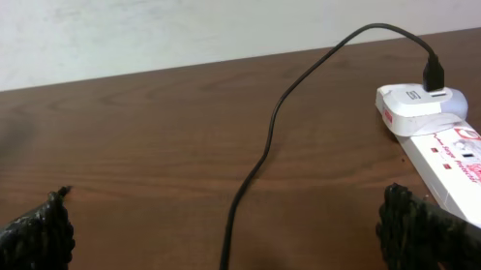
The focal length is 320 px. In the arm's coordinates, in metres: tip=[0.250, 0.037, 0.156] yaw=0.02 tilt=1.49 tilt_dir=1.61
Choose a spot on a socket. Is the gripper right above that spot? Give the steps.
Socket: pixel (467, 161)
Spot straight below the gripper: below the picture
Offset right in the picture: about 0.195 m
Offset up in the picture: about 0.151 m
Picture right, in the arm's axes = (cos(yaw), sin(yaw)) = (cos(0.02), sin(0.02)) = (1.000, 0.020)
Picture up, in the arm's axes = (-sin(yaw), cos(yaw)) = (-0.020, 1.000)
Move = offset right * picture right + offset up * picture up = 0.195 * (1.000, 0.020) + 0.151 * (-0.020, 1.000) = (0.192, 0.155) m
Target = tip + move = (0.250, 0.037) + (0.192, 0.155) = (0.442, 0.192) m
Distance to move = sqrt(0.192^2 + 0.155^2) = 0.247 m
Lined up (within 0.02 m)? 0.247 >= 0.02, so no
